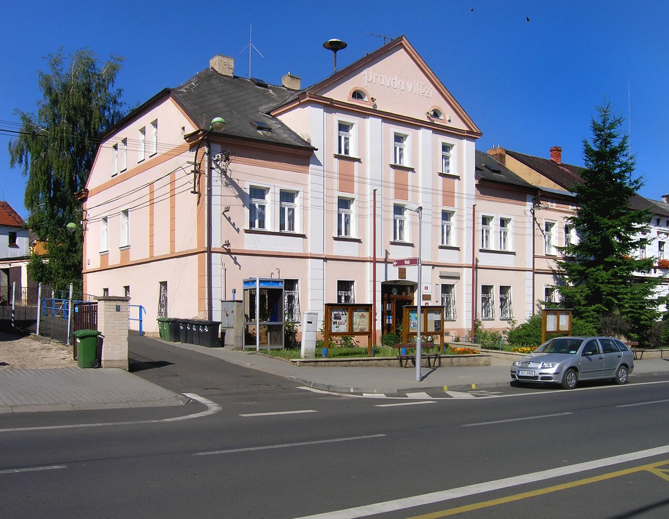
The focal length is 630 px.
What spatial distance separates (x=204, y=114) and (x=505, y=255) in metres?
18.1

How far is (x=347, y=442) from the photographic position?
9.34 metres

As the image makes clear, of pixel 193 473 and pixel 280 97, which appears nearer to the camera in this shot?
pixel 193 473

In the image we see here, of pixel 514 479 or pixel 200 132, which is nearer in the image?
pixel 514 479

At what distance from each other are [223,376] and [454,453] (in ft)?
32.1

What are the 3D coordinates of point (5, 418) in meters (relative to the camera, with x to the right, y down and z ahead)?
(-5.67, 2.73, 10.83)

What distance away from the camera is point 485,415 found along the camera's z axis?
12.5 metres

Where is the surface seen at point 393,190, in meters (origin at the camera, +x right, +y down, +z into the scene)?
(2.80, -3.28, 29.80)

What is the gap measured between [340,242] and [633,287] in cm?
1629

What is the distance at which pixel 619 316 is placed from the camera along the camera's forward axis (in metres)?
32.2

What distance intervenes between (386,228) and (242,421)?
19245 mm

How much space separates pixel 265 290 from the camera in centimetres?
2331

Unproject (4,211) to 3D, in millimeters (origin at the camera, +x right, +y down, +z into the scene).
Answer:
(-33365, -4809, 63594)

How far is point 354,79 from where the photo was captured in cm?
2862

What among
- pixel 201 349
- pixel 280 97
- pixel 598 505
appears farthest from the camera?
pixel 280 97

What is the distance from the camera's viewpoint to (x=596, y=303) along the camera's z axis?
33625 millimetres

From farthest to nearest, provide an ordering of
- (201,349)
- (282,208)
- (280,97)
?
(280,97) > (282,208) > (201,349)

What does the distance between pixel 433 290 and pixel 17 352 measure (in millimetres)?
18982

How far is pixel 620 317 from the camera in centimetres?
3219

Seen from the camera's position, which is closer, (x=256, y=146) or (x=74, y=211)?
(x=256, y=146)

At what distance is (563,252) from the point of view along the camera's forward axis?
121 feet

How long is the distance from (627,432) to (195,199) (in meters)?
18.3

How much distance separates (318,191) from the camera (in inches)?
1069
